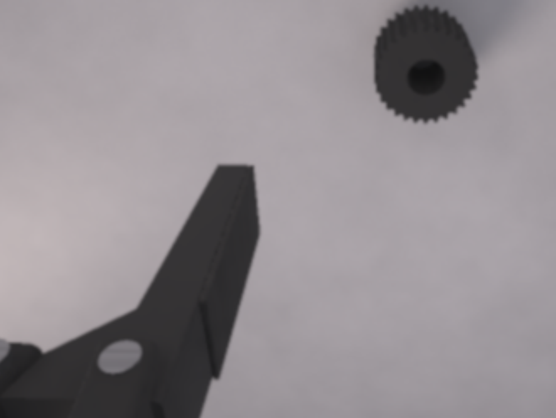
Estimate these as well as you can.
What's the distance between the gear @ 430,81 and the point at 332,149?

about 4.8 cm

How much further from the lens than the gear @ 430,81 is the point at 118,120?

about 4.0 cm

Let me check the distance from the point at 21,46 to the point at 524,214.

about 19.2 cm

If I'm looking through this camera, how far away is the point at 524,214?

about 21.6 cm

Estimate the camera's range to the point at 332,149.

about 21.1 cm

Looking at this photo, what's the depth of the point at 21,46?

about 20.4 cm

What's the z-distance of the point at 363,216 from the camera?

about 22.7 cm

